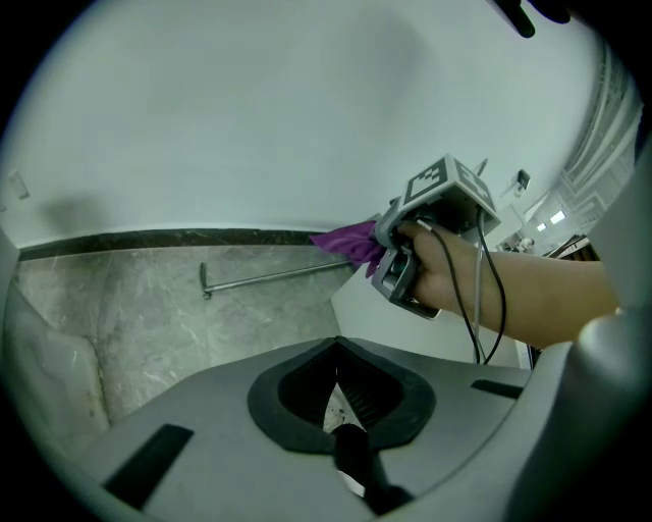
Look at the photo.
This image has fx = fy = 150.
the purple cloth @ (348,244) depth (from camera) ... 29 centimetres
closer: point (359,134) or the thin metal bar @ (276,274) ... Point (359,134)
point (263,200) depth from viewpoint ... 42 centimetres
